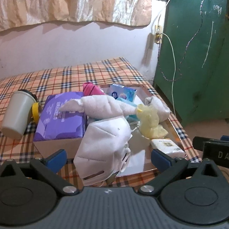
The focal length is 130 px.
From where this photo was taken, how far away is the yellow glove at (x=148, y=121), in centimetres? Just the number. 27.9
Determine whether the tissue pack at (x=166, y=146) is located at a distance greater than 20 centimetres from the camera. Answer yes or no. Yes
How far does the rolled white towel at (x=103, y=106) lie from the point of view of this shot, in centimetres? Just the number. 26.2
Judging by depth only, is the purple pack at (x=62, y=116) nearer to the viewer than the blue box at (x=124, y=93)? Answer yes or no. Yes
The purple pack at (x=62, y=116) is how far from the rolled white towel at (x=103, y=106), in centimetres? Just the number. 8.4
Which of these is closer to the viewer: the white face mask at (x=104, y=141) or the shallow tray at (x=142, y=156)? white face mask
